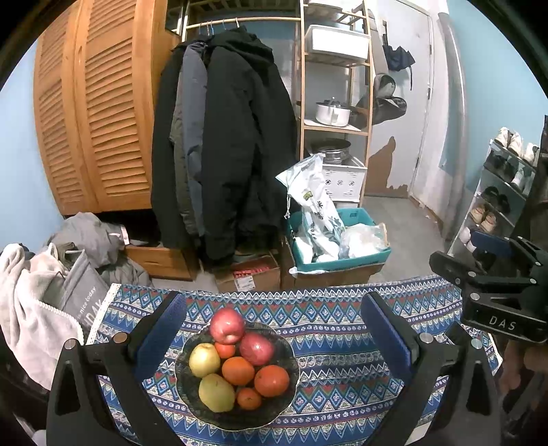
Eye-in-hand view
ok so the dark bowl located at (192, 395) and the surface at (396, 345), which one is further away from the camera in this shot The dark bowl located at (192, 395)
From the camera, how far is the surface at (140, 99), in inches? 18.7 inches
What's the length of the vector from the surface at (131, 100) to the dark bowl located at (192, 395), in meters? 0.826 meters
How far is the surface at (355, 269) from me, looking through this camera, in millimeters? 676 millimeters
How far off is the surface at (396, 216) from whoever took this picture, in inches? 59.6 inches
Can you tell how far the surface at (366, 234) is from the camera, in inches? 27.5 inches
